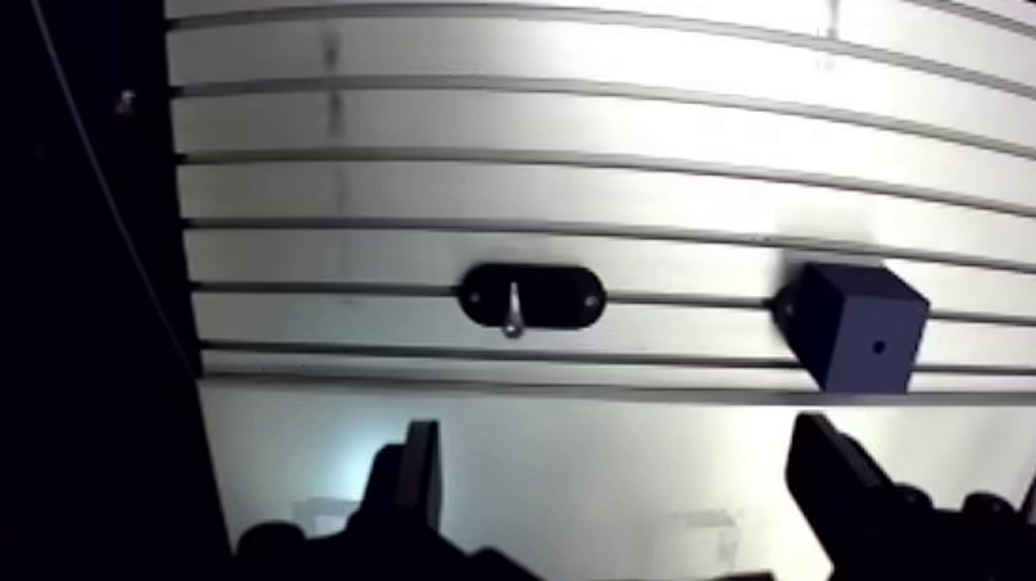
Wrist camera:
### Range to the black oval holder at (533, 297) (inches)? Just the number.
20.0

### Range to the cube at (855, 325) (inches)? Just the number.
17.8

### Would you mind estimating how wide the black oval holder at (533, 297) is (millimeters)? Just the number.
44

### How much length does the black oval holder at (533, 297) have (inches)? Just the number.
4.2

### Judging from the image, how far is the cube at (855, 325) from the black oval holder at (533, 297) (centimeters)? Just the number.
22.9

